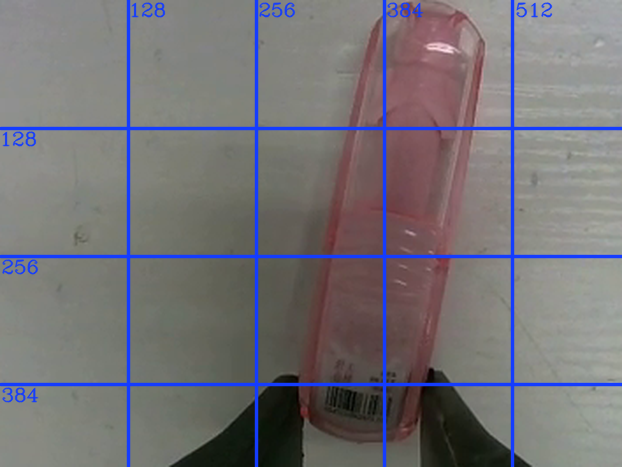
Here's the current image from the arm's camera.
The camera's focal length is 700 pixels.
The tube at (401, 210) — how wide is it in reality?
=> 1.0in.
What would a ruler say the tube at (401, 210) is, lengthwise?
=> 3.4in.
